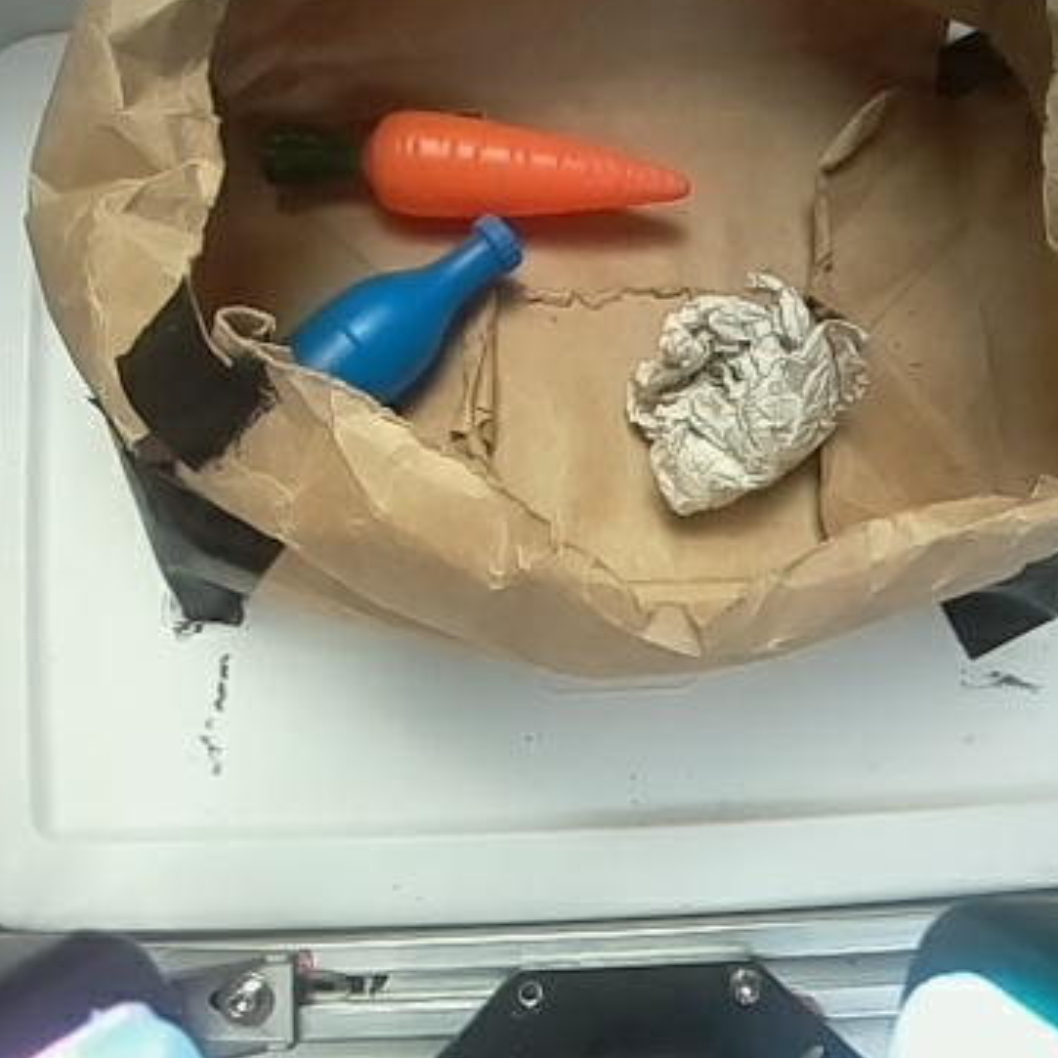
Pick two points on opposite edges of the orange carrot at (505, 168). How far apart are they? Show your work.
Physical size: about 12.5 cm
Edge pixels: (264, 154), (686, 179)
Size in the image = sqrt((686 - 264)^2 + (179 - 154)^2) = 423 px
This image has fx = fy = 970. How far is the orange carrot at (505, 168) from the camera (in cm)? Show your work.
Distance from the camera = focal length * physical size / size in the image = 970 * 12.5 / 423 = 28.7 cm
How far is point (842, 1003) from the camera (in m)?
0.284
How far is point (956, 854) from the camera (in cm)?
28.6
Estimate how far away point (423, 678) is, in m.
0.296
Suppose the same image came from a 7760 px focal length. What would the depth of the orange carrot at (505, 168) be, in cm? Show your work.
Distance from the camera = focal length * physical size / size in the image = 7760 * 12.5 / 423 = 229.3 cm
